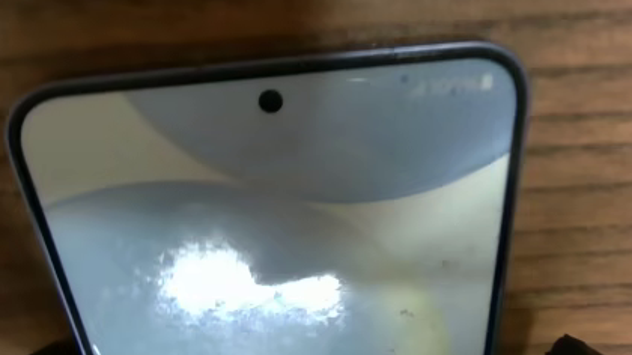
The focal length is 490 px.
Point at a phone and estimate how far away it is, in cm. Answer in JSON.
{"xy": [270, 196], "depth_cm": 7.8}
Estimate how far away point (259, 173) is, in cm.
7.6
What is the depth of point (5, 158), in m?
0.076
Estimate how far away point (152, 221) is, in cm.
7.8
